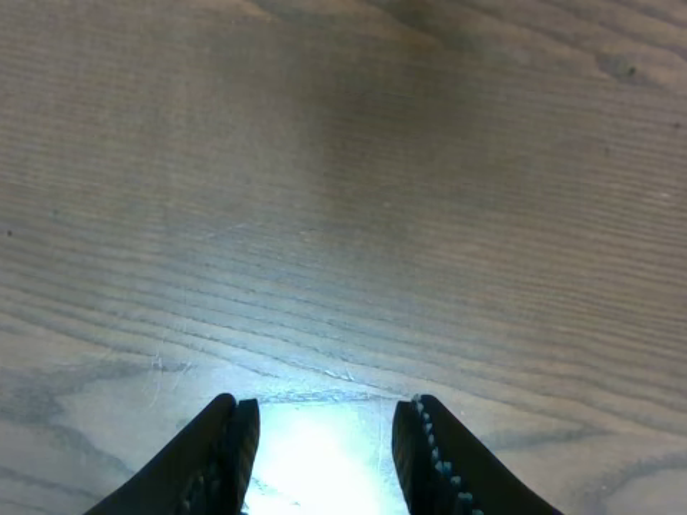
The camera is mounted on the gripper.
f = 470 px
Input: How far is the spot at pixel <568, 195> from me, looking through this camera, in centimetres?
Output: About 24.3 centimetres from the camera.
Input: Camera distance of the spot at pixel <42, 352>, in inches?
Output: I'd estimate 9.2 inches.
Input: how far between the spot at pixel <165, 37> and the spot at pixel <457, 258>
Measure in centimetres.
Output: The distance is about 18.5 centimetres.
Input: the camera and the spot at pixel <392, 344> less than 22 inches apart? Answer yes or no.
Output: yes
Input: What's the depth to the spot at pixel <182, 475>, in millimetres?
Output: Its depth is about 62 millimetres.
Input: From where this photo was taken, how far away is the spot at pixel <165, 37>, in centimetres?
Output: 22.8 centimetres, roughly.
